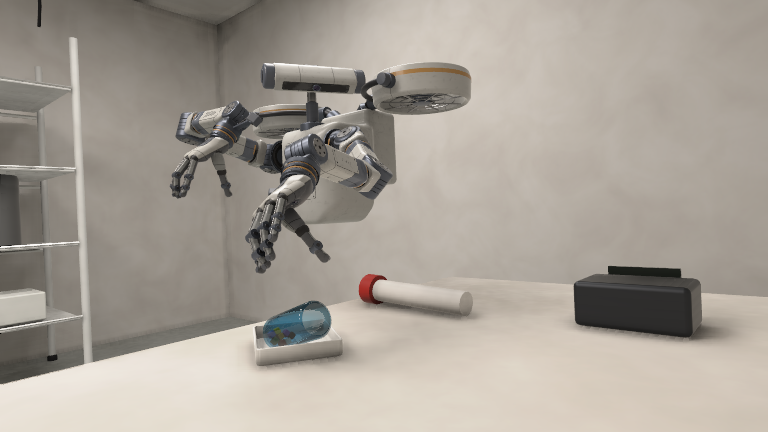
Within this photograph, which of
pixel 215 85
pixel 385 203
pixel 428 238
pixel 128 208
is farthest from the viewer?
pixel 215 85

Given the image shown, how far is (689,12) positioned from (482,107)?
1.197 m

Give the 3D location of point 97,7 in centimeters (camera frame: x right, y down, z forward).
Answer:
(-259.6, -188.9, 429.3)

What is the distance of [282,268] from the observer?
457.5 centimetres

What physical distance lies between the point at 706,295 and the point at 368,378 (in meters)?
0.864

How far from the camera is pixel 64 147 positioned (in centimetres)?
406.6

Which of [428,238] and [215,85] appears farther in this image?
[215,85]

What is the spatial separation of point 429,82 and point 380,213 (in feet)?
8.253

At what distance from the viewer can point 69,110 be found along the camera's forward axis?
4102 millimetres

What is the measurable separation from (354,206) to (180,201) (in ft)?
12.930

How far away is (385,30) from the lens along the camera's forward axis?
3639 mm

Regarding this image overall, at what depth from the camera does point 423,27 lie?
3408 mm

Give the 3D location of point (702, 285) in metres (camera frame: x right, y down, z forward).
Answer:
(1.589, 0.347, 2.364)

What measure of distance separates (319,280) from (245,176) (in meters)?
1.486

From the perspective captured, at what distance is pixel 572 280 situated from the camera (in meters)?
2.780

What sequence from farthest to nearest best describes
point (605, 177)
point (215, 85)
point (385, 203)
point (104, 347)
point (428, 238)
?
point (215, 85) → point (104, 347) → point (385, 203) → point (428, 238) → point (605, 177)

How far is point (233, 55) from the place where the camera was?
4999 mm

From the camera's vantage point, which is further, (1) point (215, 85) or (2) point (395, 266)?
(1) point (215, 85)

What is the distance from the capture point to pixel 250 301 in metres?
4.947

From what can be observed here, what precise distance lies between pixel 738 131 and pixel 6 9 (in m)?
5.104

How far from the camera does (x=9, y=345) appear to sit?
12.281 ft

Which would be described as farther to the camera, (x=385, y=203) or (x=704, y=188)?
(x=385, y=203)

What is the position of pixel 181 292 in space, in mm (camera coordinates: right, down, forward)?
(-2054, 776, 4807)
